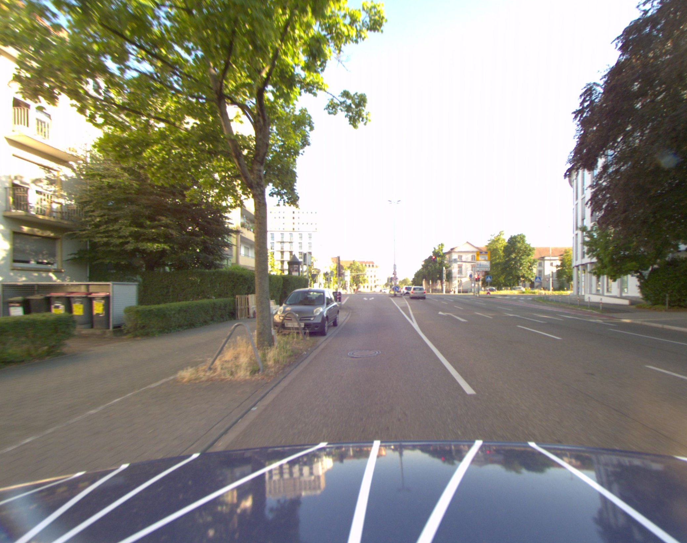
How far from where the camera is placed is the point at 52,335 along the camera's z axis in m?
6.95

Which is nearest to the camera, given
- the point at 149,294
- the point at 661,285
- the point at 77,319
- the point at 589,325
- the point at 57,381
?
the point at 57,381

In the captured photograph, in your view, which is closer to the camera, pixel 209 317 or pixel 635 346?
pixel 635 346

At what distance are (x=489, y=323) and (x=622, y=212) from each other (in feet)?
27.3

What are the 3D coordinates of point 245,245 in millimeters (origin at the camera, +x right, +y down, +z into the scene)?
(-10253, -2742, 34467)

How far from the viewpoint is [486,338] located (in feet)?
28.5

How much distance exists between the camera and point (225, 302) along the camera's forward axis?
13.8m

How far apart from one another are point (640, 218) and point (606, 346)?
9170 mm

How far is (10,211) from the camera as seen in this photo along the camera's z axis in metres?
13.2

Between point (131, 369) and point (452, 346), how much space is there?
7.28m

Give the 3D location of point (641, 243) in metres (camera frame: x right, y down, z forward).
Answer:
(13.19, -1.25, 11.90)

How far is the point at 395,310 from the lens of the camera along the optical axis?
65.9 feet

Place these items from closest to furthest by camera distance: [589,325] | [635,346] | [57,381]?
[57,381] < [635,346] < [589,325]

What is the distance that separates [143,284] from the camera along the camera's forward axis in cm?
1551

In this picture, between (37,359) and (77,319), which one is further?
(77,319)

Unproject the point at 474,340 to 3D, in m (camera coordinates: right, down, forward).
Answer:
(3.93, 2.04, 8.40)

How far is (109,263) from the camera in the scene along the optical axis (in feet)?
47.5

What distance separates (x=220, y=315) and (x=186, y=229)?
4346 millimetres

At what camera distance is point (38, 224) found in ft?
45.1

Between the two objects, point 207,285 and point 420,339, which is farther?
point 207,285

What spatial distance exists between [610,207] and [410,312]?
12.4m

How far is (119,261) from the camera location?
48.4 feet

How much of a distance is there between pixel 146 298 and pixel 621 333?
66.0ft
